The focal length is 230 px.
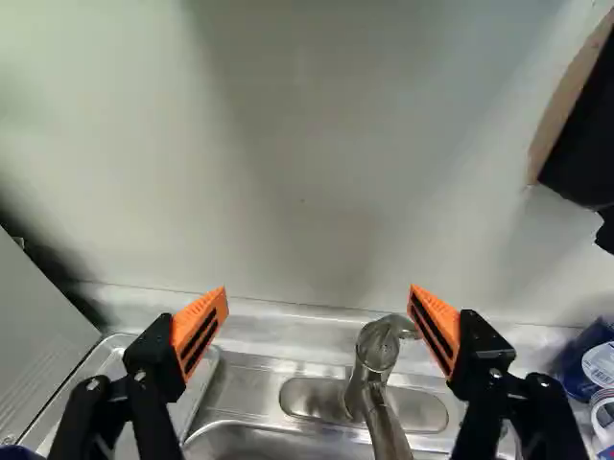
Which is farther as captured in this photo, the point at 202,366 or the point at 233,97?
the point at 202,366

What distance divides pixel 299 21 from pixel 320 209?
17.5 centimetres

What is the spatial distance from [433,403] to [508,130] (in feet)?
1.287

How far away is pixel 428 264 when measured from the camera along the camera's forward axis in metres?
0.320

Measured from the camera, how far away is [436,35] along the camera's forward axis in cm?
17.9

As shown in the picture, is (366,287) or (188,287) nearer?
(366,287)

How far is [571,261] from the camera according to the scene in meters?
0.290

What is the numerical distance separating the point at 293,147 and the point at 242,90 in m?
0.069

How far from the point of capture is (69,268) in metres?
0.424

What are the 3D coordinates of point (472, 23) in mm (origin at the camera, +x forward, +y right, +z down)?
(172, 122, -168)

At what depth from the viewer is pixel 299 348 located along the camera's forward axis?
1.404 feet

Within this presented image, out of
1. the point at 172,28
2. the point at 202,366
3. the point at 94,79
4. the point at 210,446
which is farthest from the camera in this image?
the point at 202,366

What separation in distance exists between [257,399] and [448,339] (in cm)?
36.3

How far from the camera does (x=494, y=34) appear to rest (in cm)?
17.4

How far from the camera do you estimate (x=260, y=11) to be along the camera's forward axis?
0.183 meters

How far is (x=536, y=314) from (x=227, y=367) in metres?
0.523

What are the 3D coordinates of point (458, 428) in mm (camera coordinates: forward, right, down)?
(337, 214, 285)

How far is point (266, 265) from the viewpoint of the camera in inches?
14.05

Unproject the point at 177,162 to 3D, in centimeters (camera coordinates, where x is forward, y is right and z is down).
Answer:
(27.0, -16.4, -9.1)

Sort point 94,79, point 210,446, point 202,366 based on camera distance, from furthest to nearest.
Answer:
point 202,366
point 210,446
point 94,79

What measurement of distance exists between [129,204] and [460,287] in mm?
488

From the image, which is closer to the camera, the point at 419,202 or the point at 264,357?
the point at 419,202

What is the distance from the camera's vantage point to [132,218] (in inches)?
12.98
